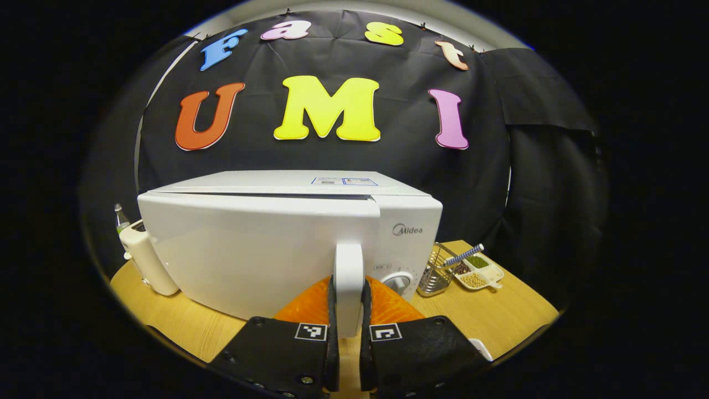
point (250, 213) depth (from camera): 11.9 centimeters
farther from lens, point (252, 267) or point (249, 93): Point (249, 93)
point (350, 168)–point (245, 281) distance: 47.9 centimeters
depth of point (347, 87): 49.1 centimeters
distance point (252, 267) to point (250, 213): 6.2 centimeters
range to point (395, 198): 15.5 centimeters
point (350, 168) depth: 55.6 centimeters
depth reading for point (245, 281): 14.1 centimeters
